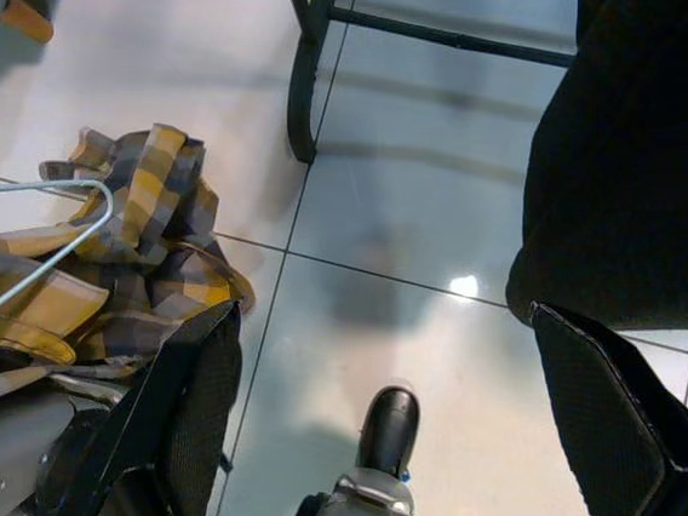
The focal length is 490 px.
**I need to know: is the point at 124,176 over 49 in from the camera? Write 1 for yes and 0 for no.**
0

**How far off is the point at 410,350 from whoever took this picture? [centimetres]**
roughly 67.0 cm

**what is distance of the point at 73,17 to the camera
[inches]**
roughly 30.3 in

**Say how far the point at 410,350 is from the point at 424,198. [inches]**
roughly 8.3 in

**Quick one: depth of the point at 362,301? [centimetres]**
roughly 68.3 cm

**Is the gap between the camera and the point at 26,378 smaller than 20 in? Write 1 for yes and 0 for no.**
1

